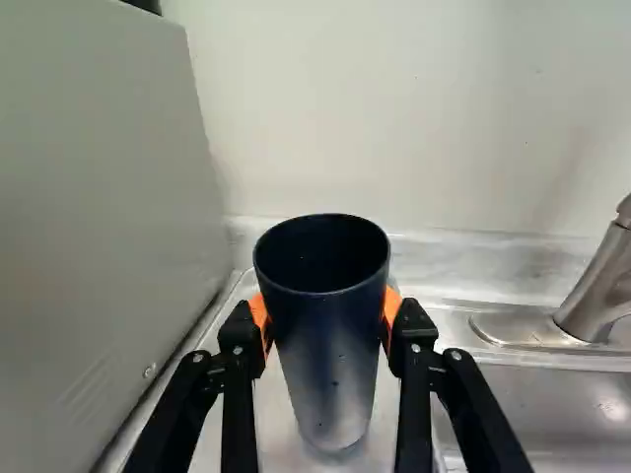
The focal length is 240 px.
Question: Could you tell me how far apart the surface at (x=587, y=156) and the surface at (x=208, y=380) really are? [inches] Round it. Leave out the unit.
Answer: 19

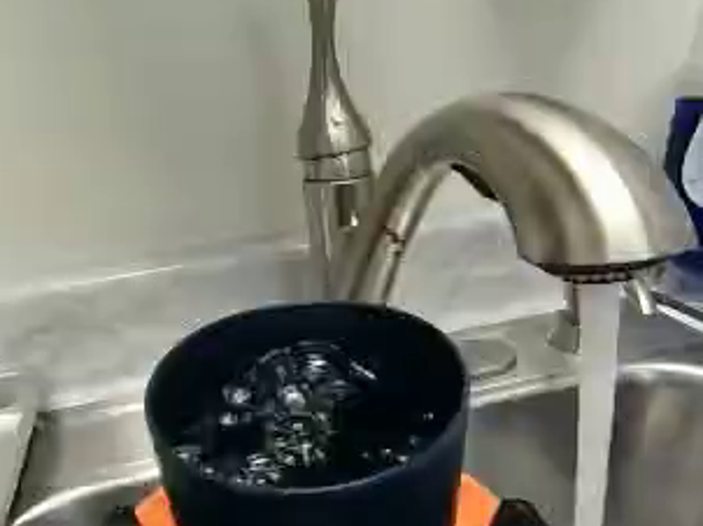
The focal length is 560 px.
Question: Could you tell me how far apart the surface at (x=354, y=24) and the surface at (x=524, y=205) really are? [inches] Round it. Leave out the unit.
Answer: 12

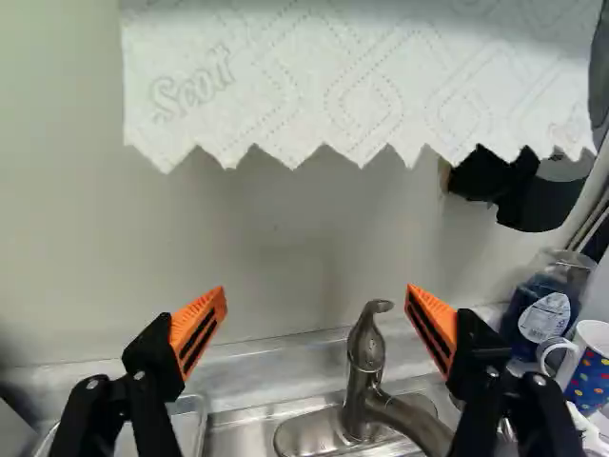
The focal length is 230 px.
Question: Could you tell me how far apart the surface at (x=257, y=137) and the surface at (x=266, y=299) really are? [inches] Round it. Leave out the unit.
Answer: 13

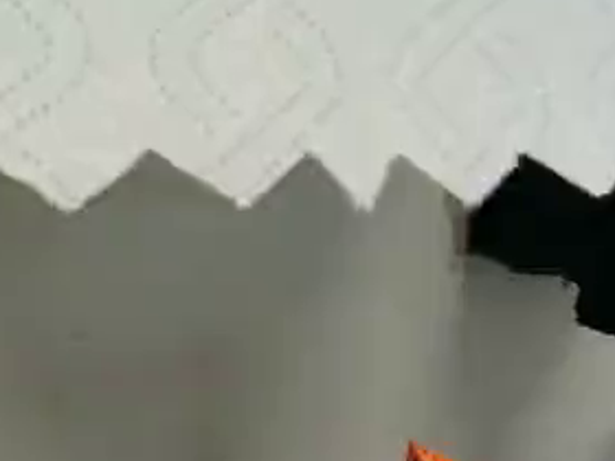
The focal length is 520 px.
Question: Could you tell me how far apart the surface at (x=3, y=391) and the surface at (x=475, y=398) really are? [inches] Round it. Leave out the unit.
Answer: 13

